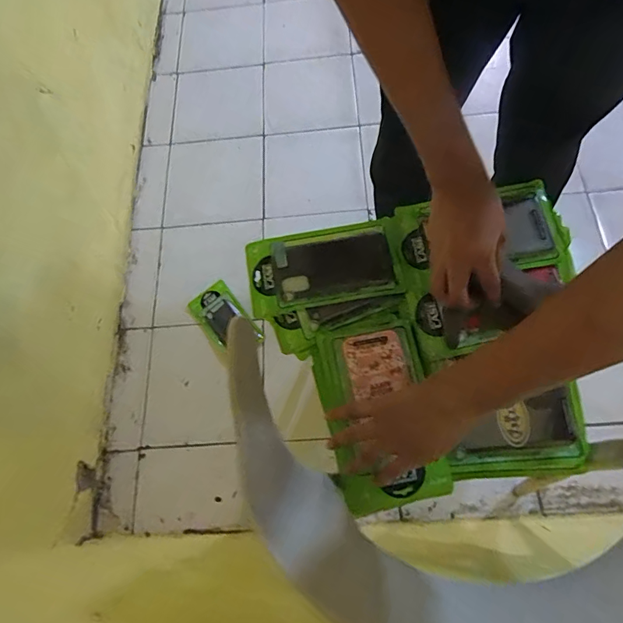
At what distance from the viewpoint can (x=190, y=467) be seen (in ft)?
3.478

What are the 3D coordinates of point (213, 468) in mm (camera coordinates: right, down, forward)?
(-226, 357, 1060)

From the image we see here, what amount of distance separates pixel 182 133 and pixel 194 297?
54.9 cm

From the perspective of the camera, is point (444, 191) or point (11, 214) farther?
point (11, 214)

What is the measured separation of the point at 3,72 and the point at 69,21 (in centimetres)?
33.9

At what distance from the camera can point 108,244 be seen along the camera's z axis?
1105 mm

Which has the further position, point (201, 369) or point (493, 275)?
point (201, 369)

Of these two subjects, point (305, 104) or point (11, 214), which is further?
point (305, 104)

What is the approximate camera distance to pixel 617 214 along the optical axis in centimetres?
117.5

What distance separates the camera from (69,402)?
100.0 cm

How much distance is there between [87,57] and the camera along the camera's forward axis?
107.6 centimetres

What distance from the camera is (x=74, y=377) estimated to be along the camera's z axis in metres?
1.007

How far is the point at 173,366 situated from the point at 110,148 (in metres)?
0.611

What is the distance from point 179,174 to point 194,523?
0.922m

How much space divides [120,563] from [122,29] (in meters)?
1.403

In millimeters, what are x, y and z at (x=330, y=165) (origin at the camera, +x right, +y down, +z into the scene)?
(57, -437, 1239)

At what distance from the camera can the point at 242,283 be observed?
3.766 ft

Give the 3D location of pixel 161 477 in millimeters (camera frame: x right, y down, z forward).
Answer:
(-343, 375, 1056)

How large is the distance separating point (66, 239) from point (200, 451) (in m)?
0.571

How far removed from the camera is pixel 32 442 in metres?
0.922

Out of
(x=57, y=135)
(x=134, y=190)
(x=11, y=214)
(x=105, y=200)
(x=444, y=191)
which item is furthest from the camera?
(x=134, y=190)

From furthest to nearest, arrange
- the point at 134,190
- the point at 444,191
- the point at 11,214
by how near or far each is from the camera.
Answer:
the point at 134,190, the point at 11,214, the point at 444,191

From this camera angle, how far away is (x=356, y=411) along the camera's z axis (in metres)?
0.507
